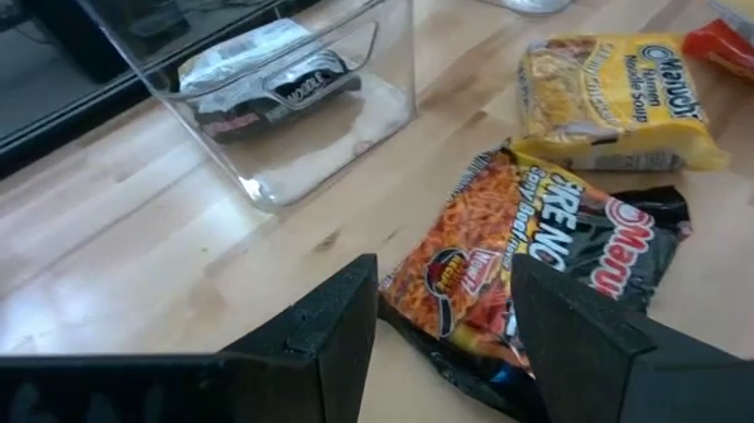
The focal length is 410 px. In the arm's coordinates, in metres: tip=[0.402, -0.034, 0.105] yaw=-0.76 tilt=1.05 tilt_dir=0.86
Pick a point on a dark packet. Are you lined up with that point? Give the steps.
Dark packet: pixel (490, 236)
Where the gripper would land if it went straight down: (450, 378)
Offset right in the image: about 0.024 m
Offset up in the image: about 0.062 m
Image right, in the arm's axes = (cos(yaw), sin(yaw)) = (cos(-0.76), sin(-0.76)) = (0.725, -0.689)
Image up, in the arm's axes = (-sin(yaw), cos(yaw)) = (0.689, 0.725)
Move = offset right * image right + offset up * image up = 0.024 * (0.725, -0.689) + 0.062 * (0.689, 0.725) = (0.060, 0.028) m
Target = tip + move = (0.402, -0.034) + (0.060, 0.028) = (0.462, -0.006) m
Distance to move = sqrt(0.060^2 + 0.028^2) = 0.066 m
Lined up (within 0.02 m)? 0.066 >= 0.02, so no
